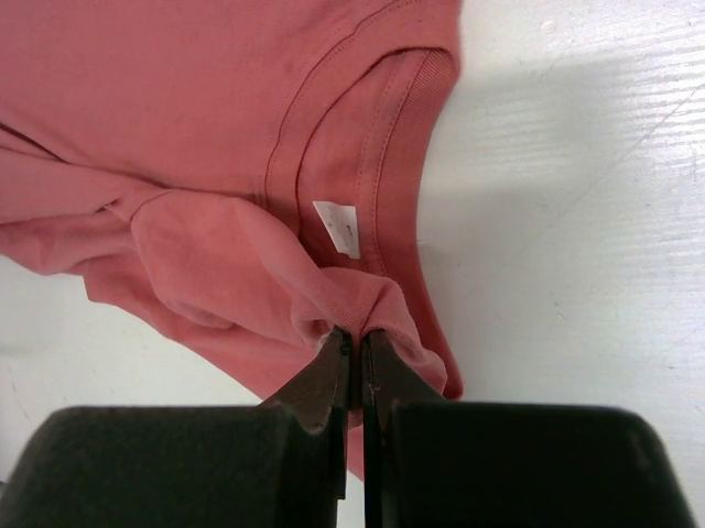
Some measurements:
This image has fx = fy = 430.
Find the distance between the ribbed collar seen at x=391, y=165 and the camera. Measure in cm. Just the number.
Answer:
19.1
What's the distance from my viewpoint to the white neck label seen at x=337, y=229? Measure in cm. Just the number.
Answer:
20.1
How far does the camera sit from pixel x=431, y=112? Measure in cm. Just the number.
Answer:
18.1
